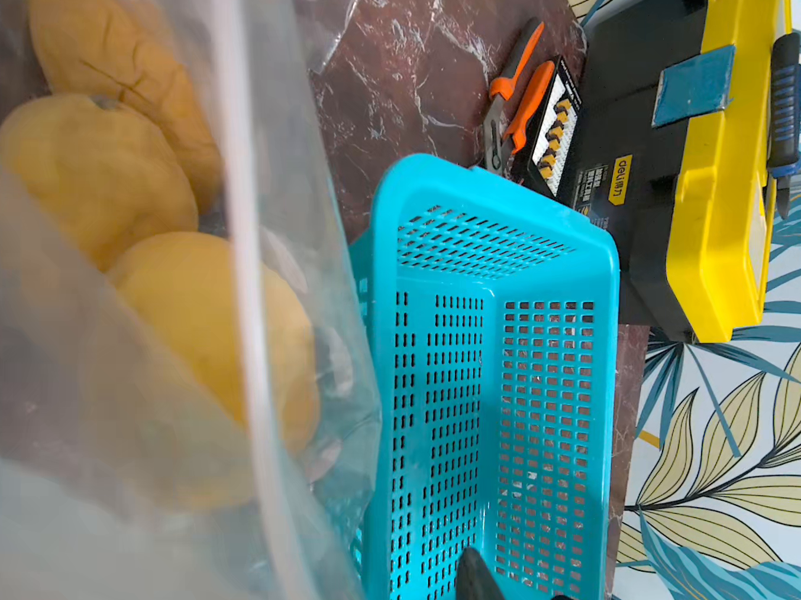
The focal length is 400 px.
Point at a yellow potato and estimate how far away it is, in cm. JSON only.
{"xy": [90, 156], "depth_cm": 13.7}
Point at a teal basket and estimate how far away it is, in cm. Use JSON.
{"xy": [532, 358], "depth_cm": 36.8}
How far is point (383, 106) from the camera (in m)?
0.29
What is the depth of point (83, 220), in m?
0.14
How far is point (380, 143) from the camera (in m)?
0.29
